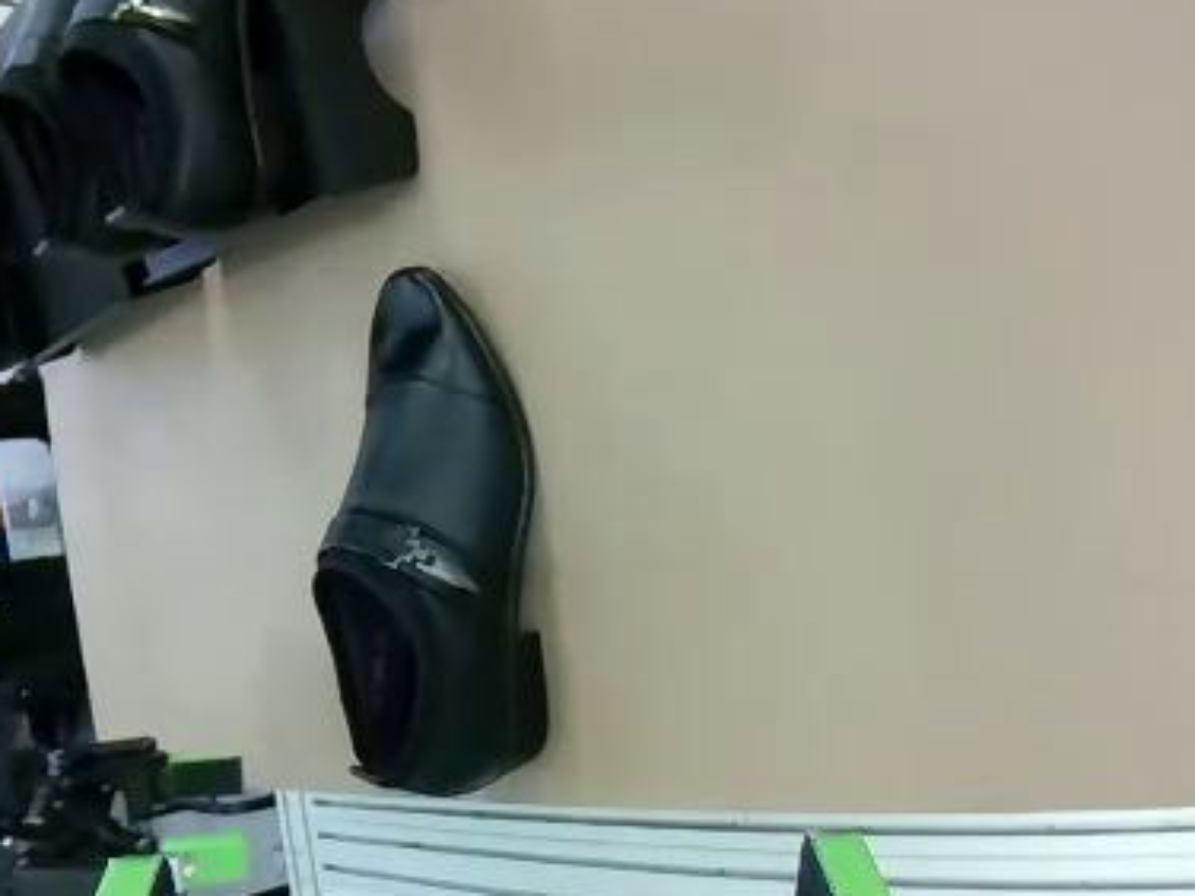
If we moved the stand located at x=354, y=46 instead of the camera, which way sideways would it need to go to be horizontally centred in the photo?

right

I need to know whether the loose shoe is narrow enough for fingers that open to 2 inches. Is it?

no

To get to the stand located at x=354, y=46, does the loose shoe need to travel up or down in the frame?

up

